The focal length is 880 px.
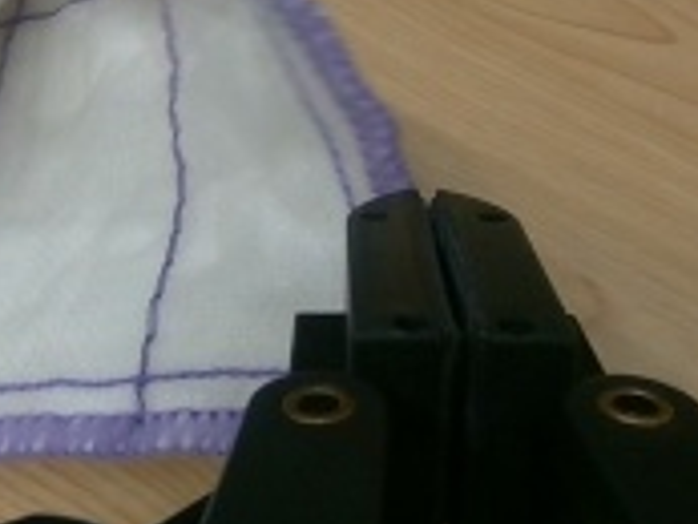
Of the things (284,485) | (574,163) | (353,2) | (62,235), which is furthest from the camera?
(353,2)

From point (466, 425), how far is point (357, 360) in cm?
1.1

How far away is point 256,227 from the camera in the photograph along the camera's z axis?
0.404 ft

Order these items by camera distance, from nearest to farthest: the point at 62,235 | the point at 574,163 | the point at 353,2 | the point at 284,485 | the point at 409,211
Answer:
the point at 284,485 < the point at 409,211 < the point at 62,235 < the point at 574,163 < the point at 353,2

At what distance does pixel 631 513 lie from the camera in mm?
61

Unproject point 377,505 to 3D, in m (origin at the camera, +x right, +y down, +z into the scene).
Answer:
(0.002, 0.017, 0.061)

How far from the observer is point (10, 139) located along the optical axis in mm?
144

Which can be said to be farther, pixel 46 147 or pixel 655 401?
pixel 46 147

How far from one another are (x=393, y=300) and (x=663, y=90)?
0.112 metres

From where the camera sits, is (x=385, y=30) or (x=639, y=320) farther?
(x=385, y=30)

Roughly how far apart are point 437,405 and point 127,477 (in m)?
0.061

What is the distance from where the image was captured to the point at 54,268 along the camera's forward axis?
5.00 inches

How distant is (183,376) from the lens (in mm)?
114

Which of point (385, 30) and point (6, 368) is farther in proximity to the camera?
point (385, 30)

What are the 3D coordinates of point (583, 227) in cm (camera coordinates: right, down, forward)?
(4.2, -0.6, 15.8)

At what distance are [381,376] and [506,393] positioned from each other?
0.036 ft

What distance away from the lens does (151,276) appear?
12.2 centimetres

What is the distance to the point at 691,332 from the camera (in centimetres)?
14.8

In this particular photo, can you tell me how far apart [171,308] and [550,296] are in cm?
5.5

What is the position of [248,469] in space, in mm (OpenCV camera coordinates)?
(-7, 15, 64)

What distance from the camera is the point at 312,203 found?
4.95 inches

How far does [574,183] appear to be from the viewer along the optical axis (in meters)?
0.162

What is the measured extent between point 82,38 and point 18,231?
4.3cm
